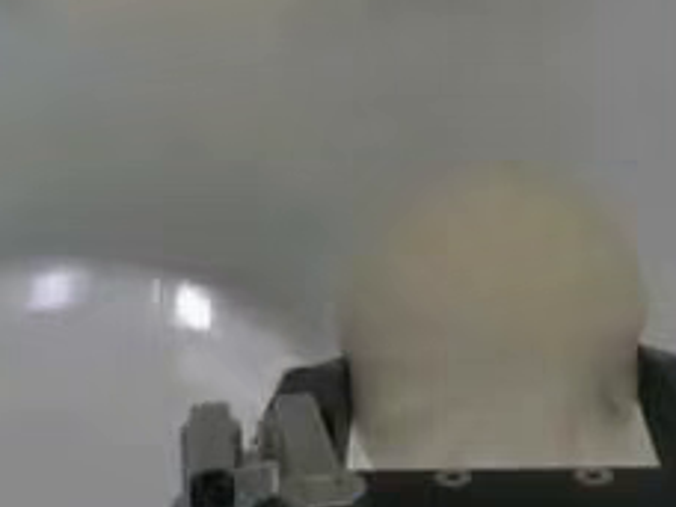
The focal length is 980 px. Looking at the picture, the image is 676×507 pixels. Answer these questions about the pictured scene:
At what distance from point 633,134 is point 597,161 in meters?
0.029

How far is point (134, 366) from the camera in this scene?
1.437 ft

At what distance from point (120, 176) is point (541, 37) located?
0.764 ft

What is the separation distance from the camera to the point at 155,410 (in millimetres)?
442

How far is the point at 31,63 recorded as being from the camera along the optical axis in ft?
1.449

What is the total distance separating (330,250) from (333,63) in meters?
0.092

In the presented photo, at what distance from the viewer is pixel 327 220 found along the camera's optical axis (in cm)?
47.7

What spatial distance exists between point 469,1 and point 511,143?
0.259ft

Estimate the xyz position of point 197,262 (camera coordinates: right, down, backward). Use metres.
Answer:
(-0.062, 0.003, -0.458)

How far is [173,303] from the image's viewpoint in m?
0.435

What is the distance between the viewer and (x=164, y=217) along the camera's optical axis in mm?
455

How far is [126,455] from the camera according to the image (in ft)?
1.439

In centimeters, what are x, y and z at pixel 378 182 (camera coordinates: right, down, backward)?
(2.1, -3.6, -48.6)

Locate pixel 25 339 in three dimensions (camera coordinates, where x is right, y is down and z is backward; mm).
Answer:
(-126, 34, -423)

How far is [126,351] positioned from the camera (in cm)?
43.6

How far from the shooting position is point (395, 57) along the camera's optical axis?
492 millimetres
